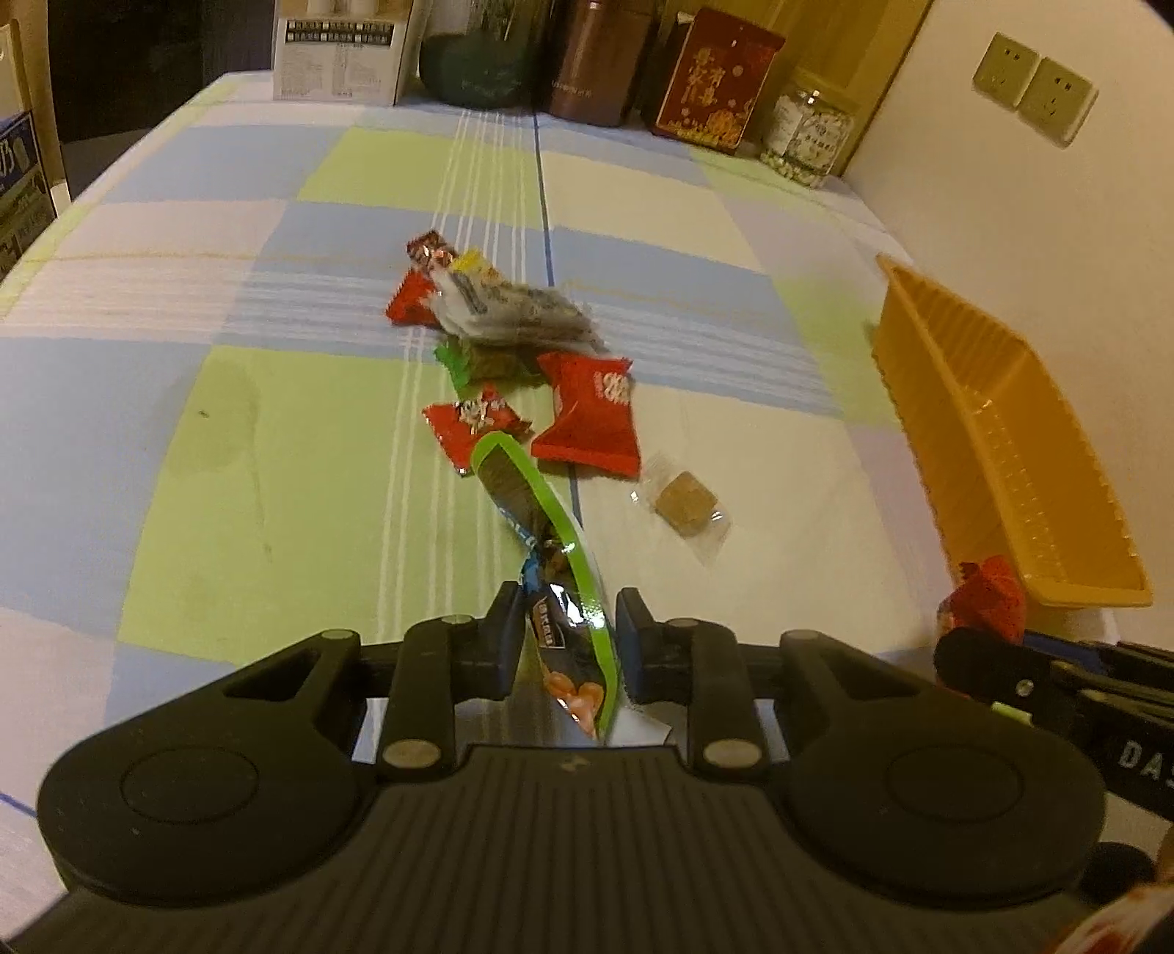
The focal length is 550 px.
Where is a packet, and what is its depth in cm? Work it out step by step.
Position in the image: (462, 422)
Edge pixels: (440, 444), (505, 403)
Size in pixels = sqrt((505 - 440)^2 + (444 - 403)^2) = 77 px
Actual size: about 3.3 cm
Distance = focal length * actual size / size in pixels = 550 * 3.3 / 77 = 23.6 cm
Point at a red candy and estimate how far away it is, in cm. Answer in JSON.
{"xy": [593, 428], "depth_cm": 23.4}
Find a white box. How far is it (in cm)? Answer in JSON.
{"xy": [340, 57], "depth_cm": 38.7}
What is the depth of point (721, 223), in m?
0.436
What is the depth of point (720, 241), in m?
0.414
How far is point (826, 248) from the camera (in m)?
0.478
